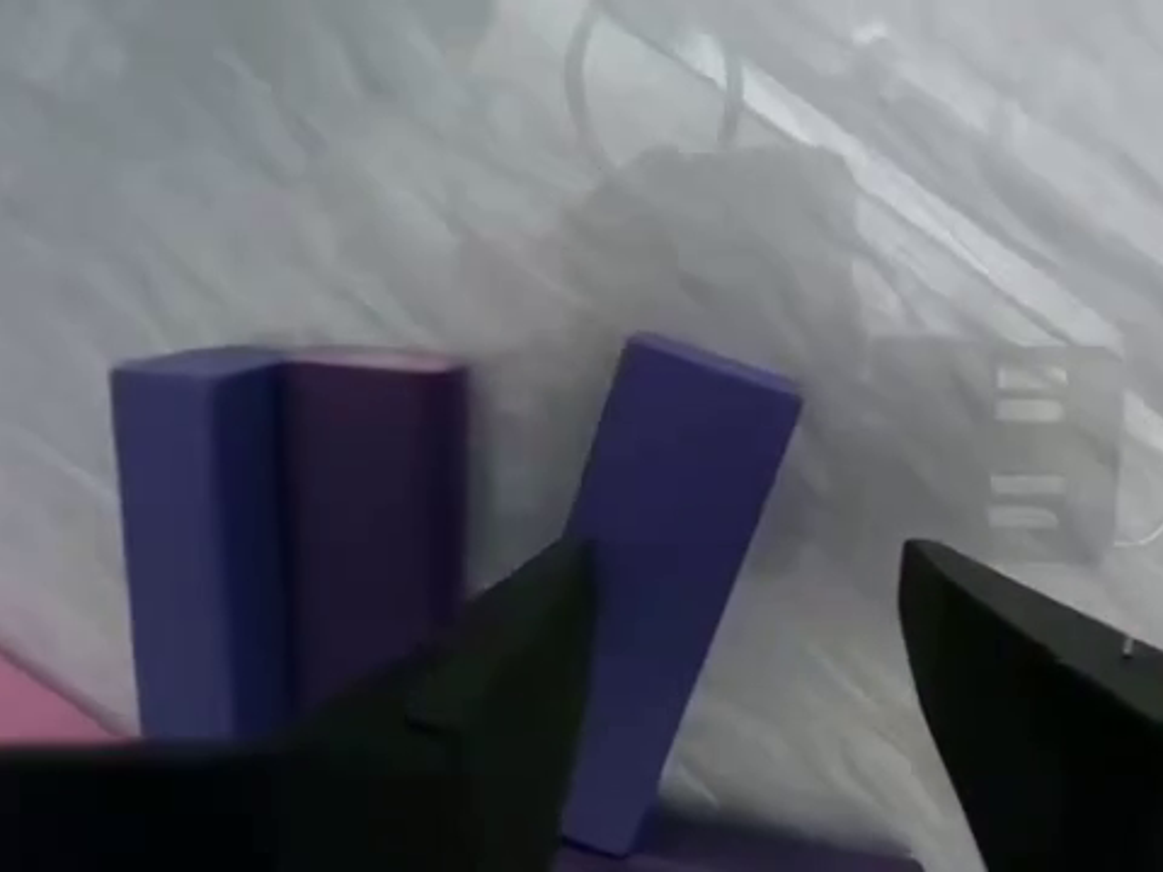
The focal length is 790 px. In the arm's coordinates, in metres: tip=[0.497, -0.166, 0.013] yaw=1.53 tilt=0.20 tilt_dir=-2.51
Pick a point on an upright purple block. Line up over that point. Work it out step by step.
Upright purple block: at (677, 570)
Spot straight below the gripper: (756, 570)
Error right in the picture: about -0.010 m
Error up in the picture: about 0.002 m
Picture right, in the arm's axes = (cos(yaw), sin(yaw)) = (cos(1.53), sin(1.53)) = (0.041, 0.999)
Picture up, in the arm's axes = (-sin(yaw), cos(yaw)) = (-0.999, 0.041)
Move = error right * picture right + error up * picture up = -0.010 * (0.041, 0.999) + 0.002 * (-0.999, 0.041) = (-0.002, -0.010) m
Goal = tip + move = (0.497, -0.166) + (-0.002, -0.010) = (0.495, -0.176) m
Length of the move = sqrt((-0.002)^2 + (-0.010)^2) = 0.010 m
Lined up to begin with (within 0.02 m)? 0.010 < 0.02, so yes
